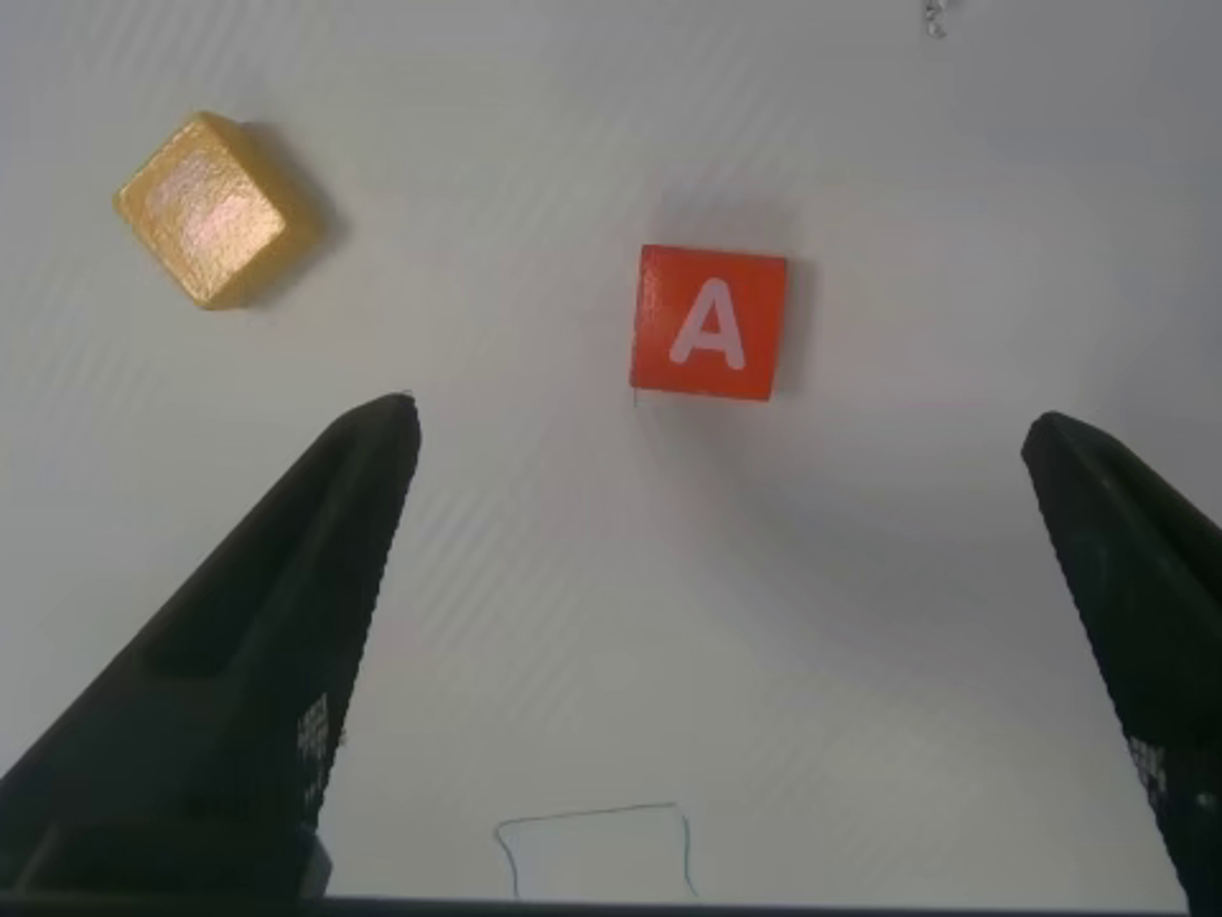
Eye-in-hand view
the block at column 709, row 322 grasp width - 0.029 meters
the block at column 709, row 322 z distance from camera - 0.170 meters
